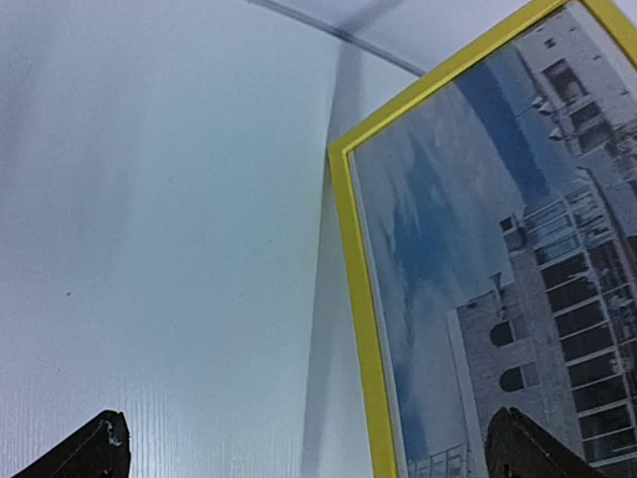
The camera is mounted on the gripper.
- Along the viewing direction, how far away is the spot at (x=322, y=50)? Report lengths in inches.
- 20.2 in
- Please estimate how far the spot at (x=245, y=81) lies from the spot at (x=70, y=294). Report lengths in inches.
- 11.3 in
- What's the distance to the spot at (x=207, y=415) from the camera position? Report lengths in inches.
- 14.0 in
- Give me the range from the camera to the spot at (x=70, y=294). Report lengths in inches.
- 12.2 in
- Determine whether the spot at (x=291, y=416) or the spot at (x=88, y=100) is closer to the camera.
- the spot at (x=88, y=100)
